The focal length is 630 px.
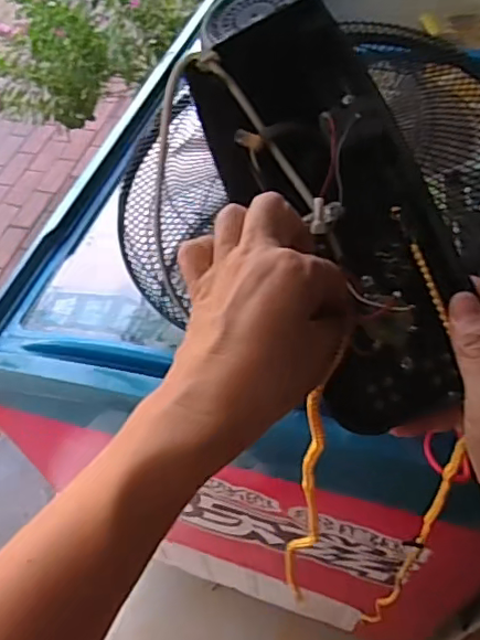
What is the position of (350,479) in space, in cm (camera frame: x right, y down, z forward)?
(14.9, 21.5, 84.4)

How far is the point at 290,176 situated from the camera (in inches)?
14.94

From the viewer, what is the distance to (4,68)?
172.4 cm

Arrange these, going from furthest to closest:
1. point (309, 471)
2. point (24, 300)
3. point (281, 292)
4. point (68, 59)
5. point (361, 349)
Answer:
point (68, 59) > point (24, 300) > point (309, 471) > point (361, 349) > point (281, 292)

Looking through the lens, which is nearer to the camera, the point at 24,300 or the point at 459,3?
the point at 24,300

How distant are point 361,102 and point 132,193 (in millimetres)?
418

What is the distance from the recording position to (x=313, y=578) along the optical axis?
0.97m

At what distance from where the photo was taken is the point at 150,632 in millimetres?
1232

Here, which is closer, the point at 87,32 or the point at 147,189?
the point at 147,189

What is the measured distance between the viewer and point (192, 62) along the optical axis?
381 millimetres

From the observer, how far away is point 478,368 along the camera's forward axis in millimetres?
292

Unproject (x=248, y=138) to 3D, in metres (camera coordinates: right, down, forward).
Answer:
(0.005, -0.110, 0.379)

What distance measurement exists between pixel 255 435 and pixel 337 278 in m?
0.10

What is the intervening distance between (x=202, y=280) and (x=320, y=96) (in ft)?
0.51

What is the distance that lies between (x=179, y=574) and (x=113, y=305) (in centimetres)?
76.9

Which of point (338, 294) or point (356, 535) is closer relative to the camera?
point (338, 294)

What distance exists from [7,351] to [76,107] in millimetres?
1256

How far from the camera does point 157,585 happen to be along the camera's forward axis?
126.0 cm

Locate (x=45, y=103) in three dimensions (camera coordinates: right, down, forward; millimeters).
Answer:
(-540, -603, 1741)

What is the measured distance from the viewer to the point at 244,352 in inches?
10.50

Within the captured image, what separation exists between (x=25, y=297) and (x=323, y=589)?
2.044ft

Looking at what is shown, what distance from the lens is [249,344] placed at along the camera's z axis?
10.55 inches

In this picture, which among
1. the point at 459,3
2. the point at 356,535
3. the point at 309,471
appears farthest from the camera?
the point at 459,3
